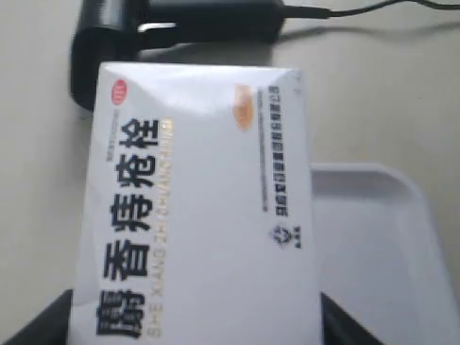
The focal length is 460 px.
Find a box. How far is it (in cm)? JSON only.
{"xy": [197, 213], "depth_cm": 10.4}
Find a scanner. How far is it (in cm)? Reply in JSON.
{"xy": [177, 23], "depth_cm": 32.7}
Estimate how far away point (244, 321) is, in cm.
9.5
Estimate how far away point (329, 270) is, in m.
0.270
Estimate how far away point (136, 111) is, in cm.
11.2
